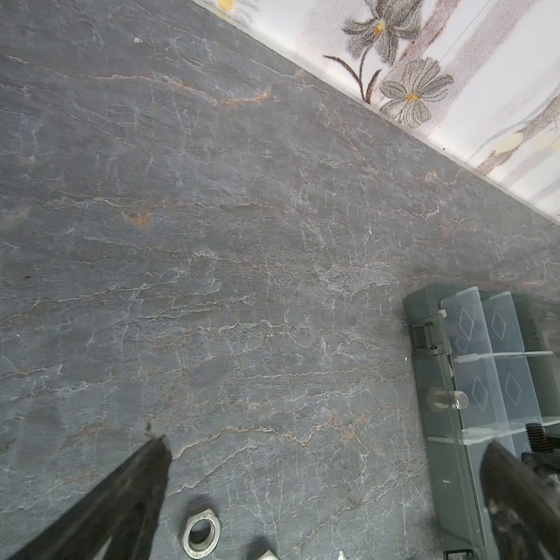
Is the dark grey organizer box at [517, 381] most distant from the right or left edge of the photo?
Answer:
left
Holding the gripper still, which way must the silver nut at [212, 520] be shifted, right or left as the camera sees it, to end up at the gripper?
Answer:
right
If a grasp were aimed at the exact centre of this view, on which side of the dark grey organizer box at [517, 381] would the gripper close, right or left?
Answer:
left
In the camera view, is neither 'the gripper is left of the silver nut at [212, 520]' nor 'the silver nut at [212, 520] is right of the gripper' false?
Answer:
no
